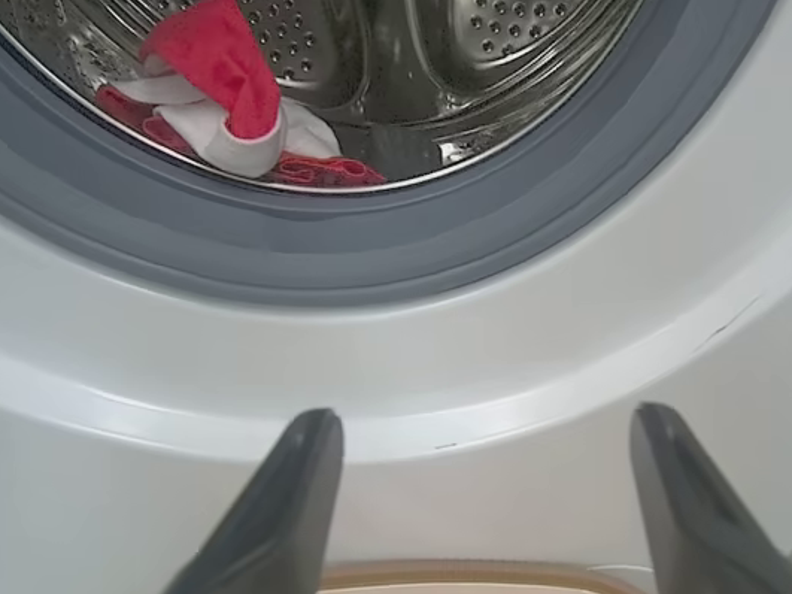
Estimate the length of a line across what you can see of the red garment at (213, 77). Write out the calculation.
Real size: about 5.8 cm
Edges: (180, 12), (243, 137)
Size in pixels = sqrt((243 - 180)^2 + (137 - 12)^2) = 140 px
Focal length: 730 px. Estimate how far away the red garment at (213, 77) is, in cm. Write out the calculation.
Distance = focal length * real size / size in pixels = 730 * 5.8 / 140 = 30.2 cm
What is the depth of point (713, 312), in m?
0.291
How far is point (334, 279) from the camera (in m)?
0.281
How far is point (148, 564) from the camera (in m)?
0.366
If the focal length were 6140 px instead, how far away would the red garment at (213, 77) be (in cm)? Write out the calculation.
Distance = focal length * real size / size in pixels = 6140 * 5.8 / 140 = 254.4 cm
